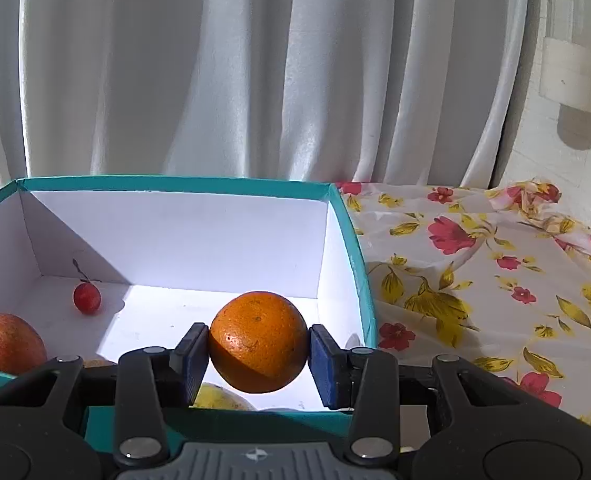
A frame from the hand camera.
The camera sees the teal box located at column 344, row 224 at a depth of 25.4 cm.
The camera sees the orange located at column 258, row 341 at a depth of 12.0 cm.
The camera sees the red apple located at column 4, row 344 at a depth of 19.6 cm.
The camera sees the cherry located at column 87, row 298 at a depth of 29.8 cm.
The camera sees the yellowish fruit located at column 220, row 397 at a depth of 18.7 cm.
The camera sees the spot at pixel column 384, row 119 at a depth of 53.2 cm.
